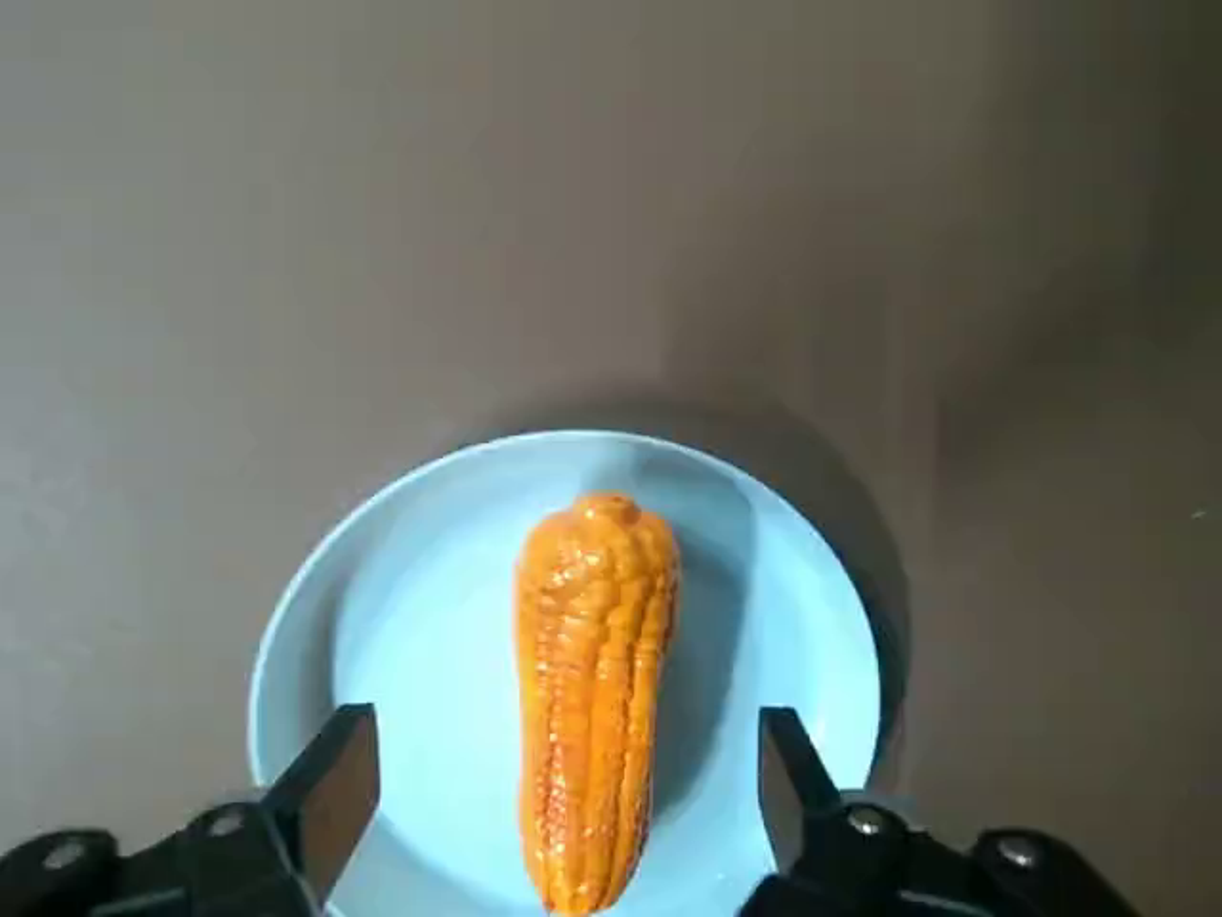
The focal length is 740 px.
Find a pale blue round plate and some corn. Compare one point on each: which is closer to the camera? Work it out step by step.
Pale blue round plate: at (785, 612), depth: about 22.8 cm
Corn: at (598, 648), depth: about 19.0 cm
Compare the depths: 19.0 < 22.8
Answer: corn
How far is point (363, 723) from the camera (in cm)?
13.5
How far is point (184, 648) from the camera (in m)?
0.218
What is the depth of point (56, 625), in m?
0.213
